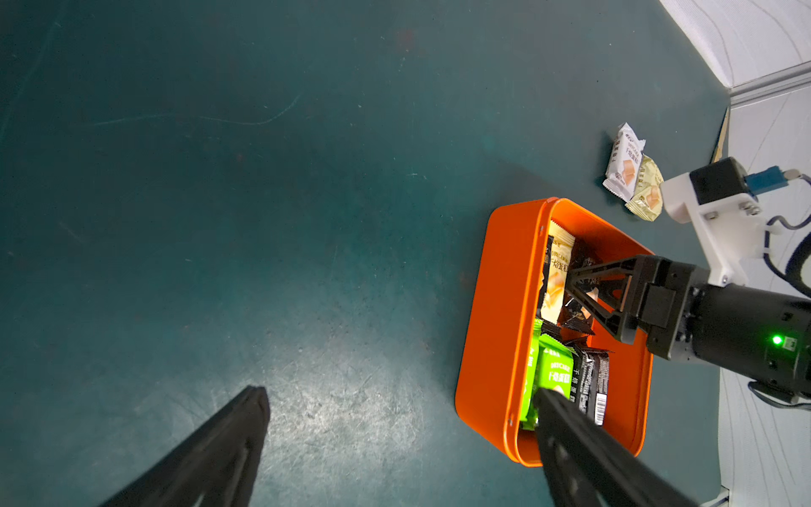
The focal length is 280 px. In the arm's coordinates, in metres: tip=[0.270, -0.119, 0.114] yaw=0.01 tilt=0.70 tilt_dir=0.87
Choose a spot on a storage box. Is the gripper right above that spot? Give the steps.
Storage box: at (495, 307)
Going straight down, the gripper lands at: (327, 336)
Offset right in the picture ≈ 0.120 m
Offset up in the picture ≈ 0.012 m
Picture right, in the arm's axes = (cos(yaw), sin(yaw)) = (cos(0.01), sin(0.01)) = (1.000, 0.010)
Picture up, in the arm's axes = (-sin(yaw), cos(yaw)) = (-0.010, 1.000)
Move = offset right × picture right + offset up × picture up = 0.120 × (1.000, 0.010) + 0.012 × (-0.010, 1.000) = (0.120, 0.013) m
New position = tip + move = (0.270, -0.119) + (0.120, 0.013) = (0.390, -0.106) m
Distance to move = √(0.120² + 0.013²) = 0.121 m
Lined up (within 0.02 m)? 0.121 ≥ 0.02, so no
